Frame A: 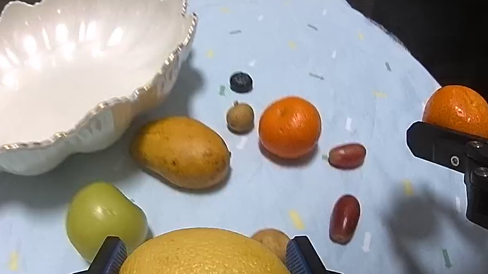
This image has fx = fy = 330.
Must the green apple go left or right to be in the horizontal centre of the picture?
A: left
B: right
B
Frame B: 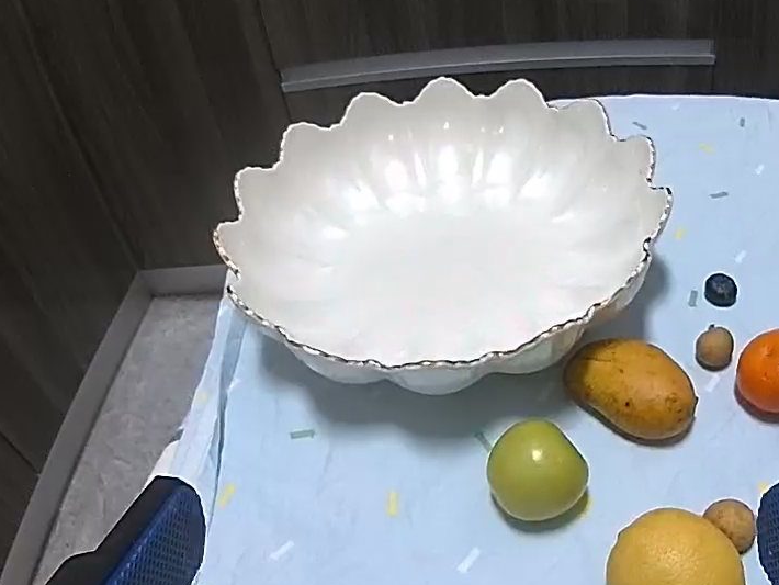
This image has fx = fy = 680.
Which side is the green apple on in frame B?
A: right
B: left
A
